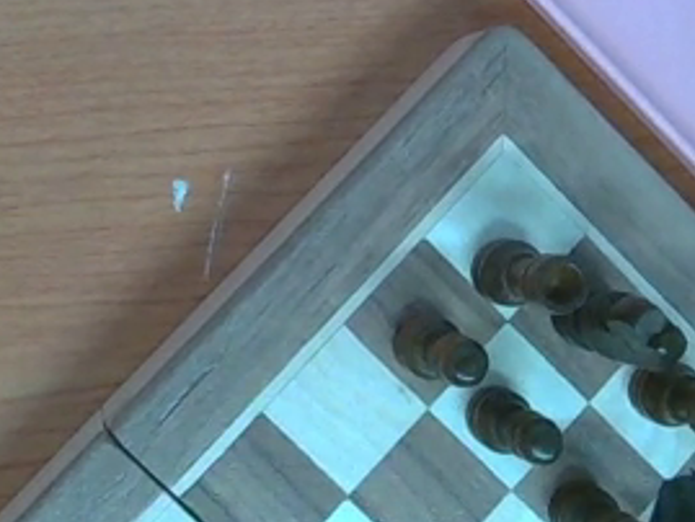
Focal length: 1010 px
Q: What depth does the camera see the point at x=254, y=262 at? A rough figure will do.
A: 259 millimetres.
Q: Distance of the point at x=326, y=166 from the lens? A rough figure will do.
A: 276 millimetres.
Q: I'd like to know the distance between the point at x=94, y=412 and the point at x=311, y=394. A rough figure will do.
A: 59 millimetres.
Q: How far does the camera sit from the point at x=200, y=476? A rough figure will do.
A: 248 millimetres.
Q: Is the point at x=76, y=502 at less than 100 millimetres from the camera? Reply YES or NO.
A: NO.
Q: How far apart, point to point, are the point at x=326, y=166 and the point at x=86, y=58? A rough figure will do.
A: 71 millimetres.
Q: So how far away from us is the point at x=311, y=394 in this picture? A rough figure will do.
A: 254 millimetres.
